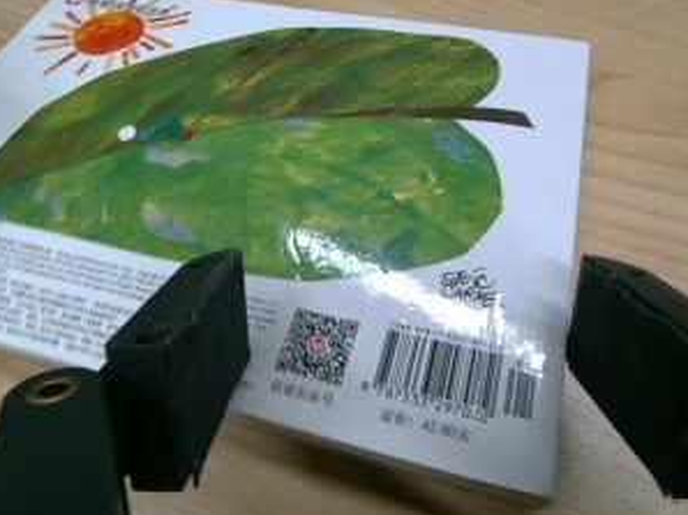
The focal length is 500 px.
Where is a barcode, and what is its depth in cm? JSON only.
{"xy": [446, 370], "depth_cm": 9.1}
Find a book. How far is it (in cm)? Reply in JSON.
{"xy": [178, 125], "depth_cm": 13.5}
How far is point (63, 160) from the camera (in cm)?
12.9
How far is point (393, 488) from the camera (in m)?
0.104
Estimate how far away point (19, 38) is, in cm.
17.0
